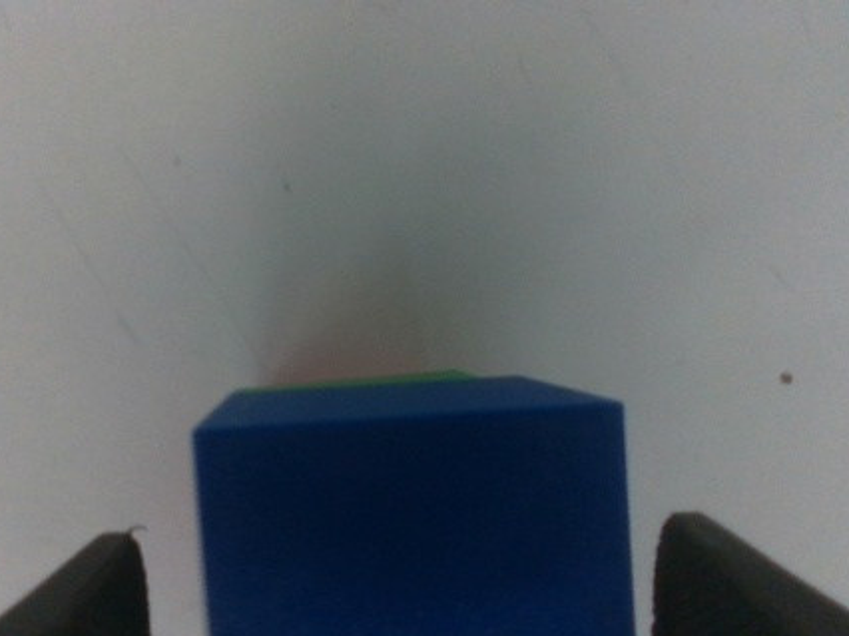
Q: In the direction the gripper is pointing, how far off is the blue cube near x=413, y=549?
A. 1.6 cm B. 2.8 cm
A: A
